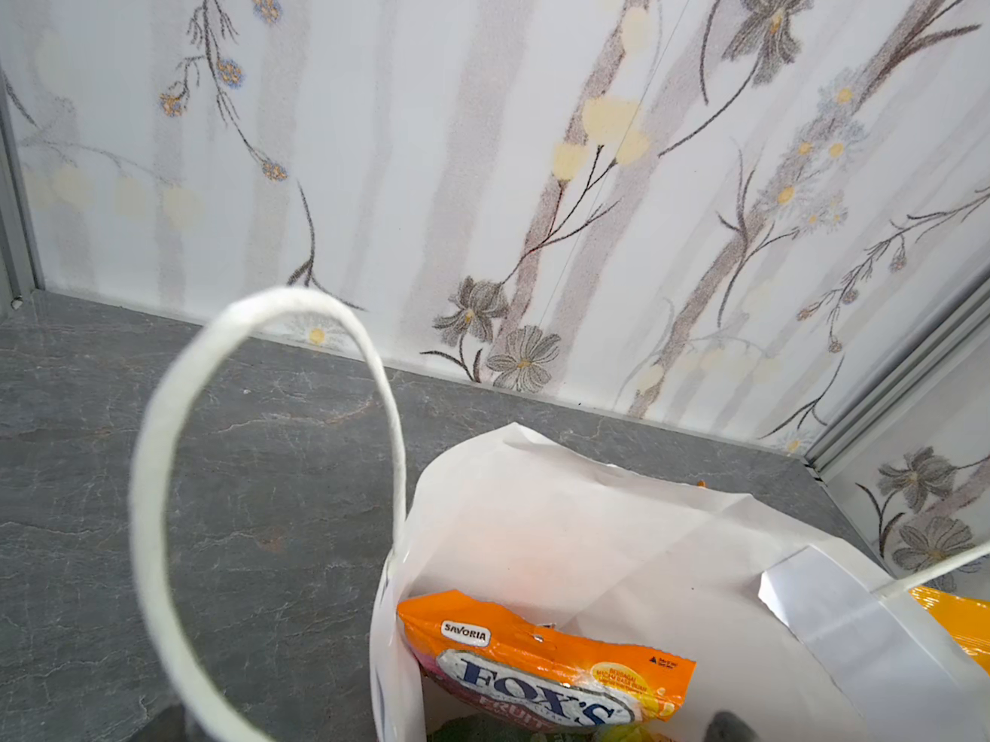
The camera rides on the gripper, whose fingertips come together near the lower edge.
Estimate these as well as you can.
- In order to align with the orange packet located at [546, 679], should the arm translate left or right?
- For the orange packet located at [546, 679], it's right.
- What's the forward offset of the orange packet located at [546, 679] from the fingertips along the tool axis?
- Around 8.8cm forward.
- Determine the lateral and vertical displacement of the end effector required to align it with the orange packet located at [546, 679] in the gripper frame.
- It's 4.3cm right and 9.2cm down in the gripper's frame.
